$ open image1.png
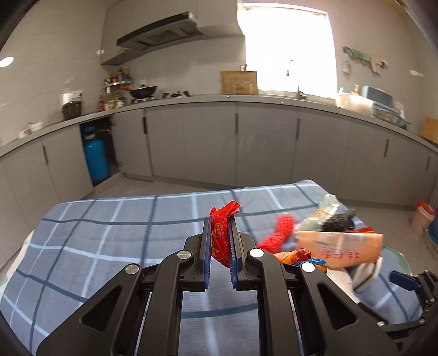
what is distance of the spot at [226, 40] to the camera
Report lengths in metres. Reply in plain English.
The photo places the spot at [226, 40] at a depth of 1.30 m.
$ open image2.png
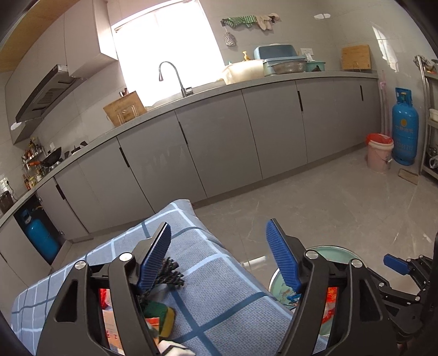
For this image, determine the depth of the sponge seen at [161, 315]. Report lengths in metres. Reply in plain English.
Relative to the camera, the sponge seen at [161, 315] sits at a depth of 0.16 m.
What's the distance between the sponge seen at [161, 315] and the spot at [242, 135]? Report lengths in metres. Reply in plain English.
The vector from the sponge seen at [161, 315] to the spot at [242, 135] has a length of 1.03 m.
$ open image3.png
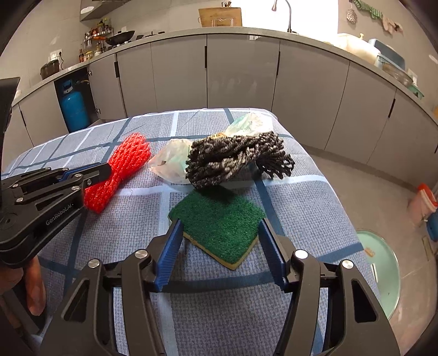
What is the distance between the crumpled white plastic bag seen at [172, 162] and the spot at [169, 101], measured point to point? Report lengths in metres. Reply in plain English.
The direct distance between the crumpled white plastic bag seen at [172, 162] and the spot at [169, 101] works out to 1.14 m.
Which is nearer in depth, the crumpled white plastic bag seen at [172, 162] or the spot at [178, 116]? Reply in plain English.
In this photo, of the crumpled white plastic bag seen at [172, 162] and the spot at [178, 116], the one closer to the camera is the crumpled white plastic bag seen at [172, 162].
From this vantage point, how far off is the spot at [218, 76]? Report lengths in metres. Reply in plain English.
The distance from the camera to the spot at [218, 76] is 0.90 m.
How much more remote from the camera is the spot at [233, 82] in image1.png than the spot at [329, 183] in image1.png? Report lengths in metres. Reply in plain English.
Relative to the camera, the spot at [233, 82] in image1.png is deeper than the spot at [329, 183] in image1.png by 0.28 m.
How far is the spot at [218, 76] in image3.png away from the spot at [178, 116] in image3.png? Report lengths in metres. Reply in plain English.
The real-world distance between the spot at [218, 76] in image3.png and the spot at [178, 116] in image3.png is approximately 0.79 m.
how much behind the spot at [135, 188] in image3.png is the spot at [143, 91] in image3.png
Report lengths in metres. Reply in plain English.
The distance from the camera to the spot at [143, 91] in image3.png exceeds that to the spot at [135, 188] in image3.png by 0.92 m.
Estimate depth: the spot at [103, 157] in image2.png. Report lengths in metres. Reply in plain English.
From the lens, the spot at [103, 157] in image2.png is about 0.98 m away.
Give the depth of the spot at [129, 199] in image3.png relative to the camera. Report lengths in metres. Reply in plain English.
Along the camera's viewing axis, the spot at [129, 199] in image3.png is 0.17 m out.
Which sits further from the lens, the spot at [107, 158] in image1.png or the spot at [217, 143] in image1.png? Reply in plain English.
Between the spot at [217, 143] in image1.png and the spot at [107, 158] in image1.png, the one lying at greater depth is the spot at [107, 158] in image1.png.
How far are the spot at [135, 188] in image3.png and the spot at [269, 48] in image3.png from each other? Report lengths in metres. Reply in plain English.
In the real scene, the spot at [135, 188] in image3.png and the spot at [269, 48] in image3.png are separated by 0.97 m, point to point.
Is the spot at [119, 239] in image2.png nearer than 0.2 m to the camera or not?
No
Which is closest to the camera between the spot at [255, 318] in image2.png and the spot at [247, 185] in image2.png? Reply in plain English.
Between the spot at [247, 185] in image2.png and the spot at [255, 318] in image2.png, the nearer to the camera turns out to be the spot at [255, 318] in image2.png.
